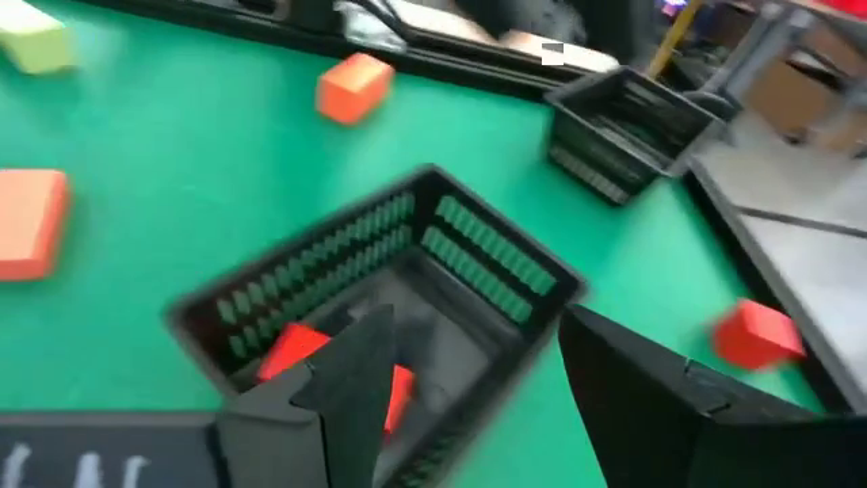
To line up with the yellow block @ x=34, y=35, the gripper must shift left.
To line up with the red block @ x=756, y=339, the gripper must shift right.
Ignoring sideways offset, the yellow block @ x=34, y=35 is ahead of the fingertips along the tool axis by 21 centimeters.
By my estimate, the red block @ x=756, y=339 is 27 centimeters from the camera.
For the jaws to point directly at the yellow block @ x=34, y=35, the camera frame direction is up.
